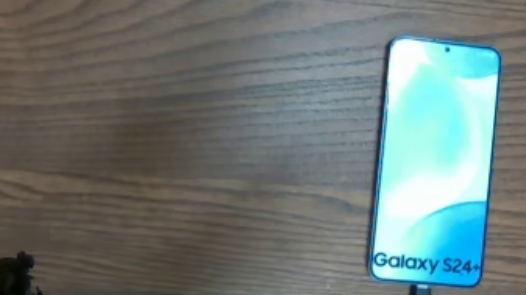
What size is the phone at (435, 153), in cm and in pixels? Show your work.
Actual size: about 15.6 cm
Opposite edges: (424, 283), (445, 42)
Apparent size = sqrt((445 - 424)^2 + (283 - 42)^2) = 242 px
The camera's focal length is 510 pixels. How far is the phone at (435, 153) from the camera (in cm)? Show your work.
Depth = focal length * actual size / apparent size = 510 * 15.6 / 242 = 32.9 cm
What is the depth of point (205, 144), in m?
0.32
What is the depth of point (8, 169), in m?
0.31
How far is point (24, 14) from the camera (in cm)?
31.7
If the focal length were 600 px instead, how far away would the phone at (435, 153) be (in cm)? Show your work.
Depth = focal length * actual size / apparent size = 600 * 15.6 / 242 = 38.7 cm
